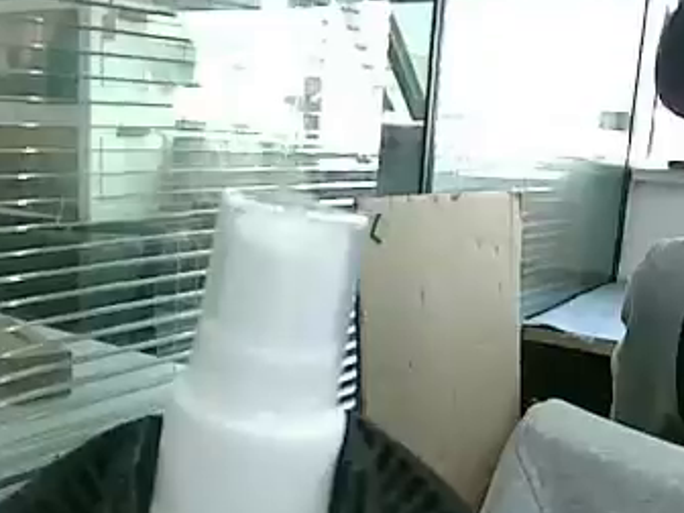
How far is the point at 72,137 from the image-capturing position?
2.679 feet

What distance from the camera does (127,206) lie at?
0.880 m

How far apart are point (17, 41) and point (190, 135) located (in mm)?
223

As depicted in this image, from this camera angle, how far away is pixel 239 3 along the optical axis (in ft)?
3.228

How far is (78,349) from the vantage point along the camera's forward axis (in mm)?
848

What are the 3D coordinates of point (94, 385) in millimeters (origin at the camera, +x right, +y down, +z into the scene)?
(-239, 125, 867)

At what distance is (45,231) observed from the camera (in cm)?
80.3

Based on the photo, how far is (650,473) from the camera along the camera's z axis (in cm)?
48.9

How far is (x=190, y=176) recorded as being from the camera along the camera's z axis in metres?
0.948

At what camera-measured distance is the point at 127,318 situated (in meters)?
0.895

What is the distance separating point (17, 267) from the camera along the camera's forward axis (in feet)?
2.563

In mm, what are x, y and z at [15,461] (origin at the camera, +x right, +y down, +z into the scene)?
(-294, 184, 802)

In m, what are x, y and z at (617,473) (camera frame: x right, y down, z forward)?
(0.145, 0.114, 0.492)
